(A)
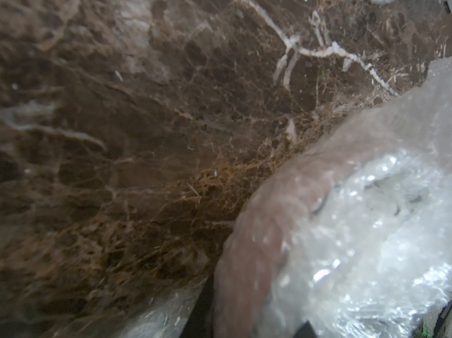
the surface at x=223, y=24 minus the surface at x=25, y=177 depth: 0.027 meters
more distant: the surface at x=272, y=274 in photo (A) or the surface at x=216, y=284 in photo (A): The surface at x=216, y=284 in photo (A)
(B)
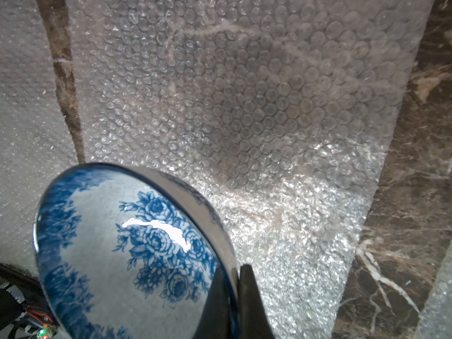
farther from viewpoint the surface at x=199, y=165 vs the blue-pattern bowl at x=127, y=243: The surface at x=199, y=165
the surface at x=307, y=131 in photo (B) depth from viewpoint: 0.156 meters
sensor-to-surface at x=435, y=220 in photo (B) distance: 0.142 meters
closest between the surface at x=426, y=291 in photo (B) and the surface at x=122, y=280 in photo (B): The surface at x=122, y=280 in photo (B)
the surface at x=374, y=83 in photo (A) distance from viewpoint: 0.174 meters
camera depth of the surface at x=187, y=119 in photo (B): 0.188 meters
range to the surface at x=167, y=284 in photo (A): 0.103 meters
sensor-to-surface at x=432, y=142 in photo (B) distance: 0.131 meters
